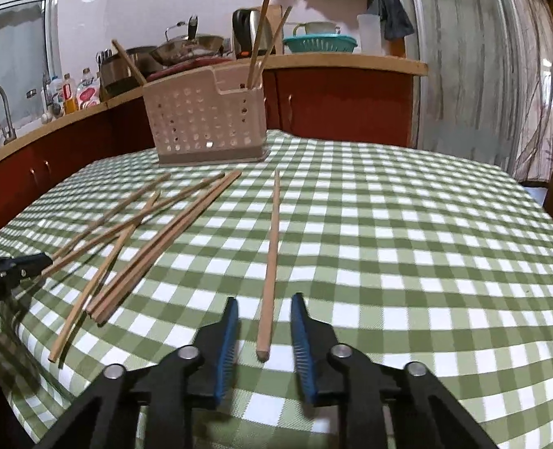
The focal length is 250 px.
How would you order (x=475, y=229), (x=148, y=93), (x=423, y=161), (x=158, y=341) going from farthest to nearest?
(x=423, y=161), (x=148, y=93), (x=475, y=229), (x=158, y=341)

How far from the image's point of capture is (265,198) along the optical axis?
0.825ft

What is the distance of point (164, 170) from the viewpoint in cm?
37.4

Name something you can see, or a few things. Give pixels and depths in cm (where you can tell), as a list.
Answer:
- single chopstick (271, 253): 17.3 cm
- sink tap (7, 110)

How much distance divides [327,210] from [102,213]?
0.27m

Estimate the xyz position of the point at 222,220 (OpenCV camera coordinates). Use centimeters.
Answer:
(-4.8, -0.4, 22.2)

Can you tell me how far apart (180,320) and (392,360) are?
4.65 inches

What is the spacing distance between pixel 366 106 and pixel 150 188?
57.0cm

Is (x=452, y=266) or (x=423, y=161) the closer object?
(x=452, y=266)

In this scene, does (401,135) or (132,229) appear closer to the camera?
(132,229)

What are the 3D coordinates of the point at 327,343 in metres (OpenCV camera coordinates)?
(0.019, 0.042, 0.080)

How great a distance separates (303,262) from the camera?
6.53 inches

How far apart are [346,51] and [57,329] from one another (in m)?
1.07

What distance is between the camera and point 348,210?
222 mm

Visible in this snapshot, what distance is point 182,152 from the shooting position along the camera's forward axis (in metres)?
0.36

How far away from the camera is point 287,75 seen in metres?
0.60

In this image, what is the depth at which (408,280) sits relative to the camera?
0.471ft

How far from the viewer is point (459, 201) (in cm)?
23.0
